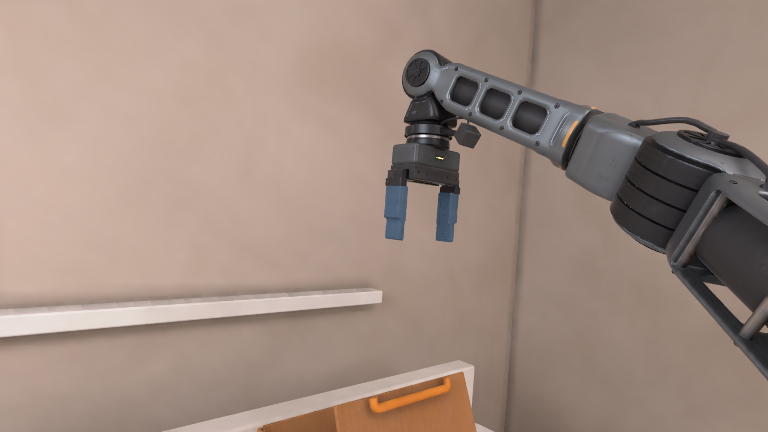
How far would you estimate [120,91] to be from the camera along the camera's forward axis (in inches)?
36.89

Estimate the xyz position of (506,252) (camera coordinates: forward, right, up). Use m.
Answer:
(1.926, 0.540, -0.161)

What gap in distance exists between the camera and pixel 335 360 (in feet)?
4.402

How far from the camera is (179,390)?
1.044m

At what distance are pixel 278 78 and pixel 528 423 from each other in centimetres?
171.6

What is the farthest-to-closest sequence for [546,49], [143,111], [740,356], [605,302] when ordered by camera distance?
[546,49]
[605,302]
[740,356]
[143,111]

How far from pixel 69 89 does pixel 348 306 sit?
35.16 inches

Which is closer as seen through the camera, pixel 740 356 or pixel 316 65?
pixel 316 65

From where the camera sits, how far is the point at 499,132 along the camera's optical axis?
0.534 metres

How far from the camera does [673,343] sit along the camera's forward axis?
150.8 cm

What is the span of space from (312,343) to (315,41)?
2.865 ft

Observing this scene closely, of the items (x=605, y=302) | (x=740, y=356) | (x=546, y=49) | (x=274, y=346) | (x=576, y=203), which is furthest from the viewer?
(x=546, y=49)

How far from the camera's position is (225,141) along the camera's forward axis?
1.090 m

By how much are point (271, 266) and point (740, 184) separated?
1.050m

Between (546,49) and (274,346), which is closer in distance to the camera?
(274,346)

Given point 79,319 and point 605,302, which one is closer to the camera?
point 79,319

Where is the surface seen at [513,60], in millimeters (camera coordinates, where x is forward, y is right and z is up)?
(1896, 562, 675)

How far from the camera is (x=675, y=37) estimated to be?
156.3cm

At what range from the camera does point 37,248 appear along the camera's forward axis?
85.7 centimetres

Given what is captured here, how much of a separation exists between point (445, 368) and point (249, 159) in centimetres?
74.4

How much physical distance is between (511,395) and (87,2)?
2017mm

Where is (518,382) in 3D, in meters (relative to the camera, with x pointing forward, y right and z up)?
(1.939, 0.597, -0.739)

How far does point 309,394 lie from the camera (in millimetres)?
1285
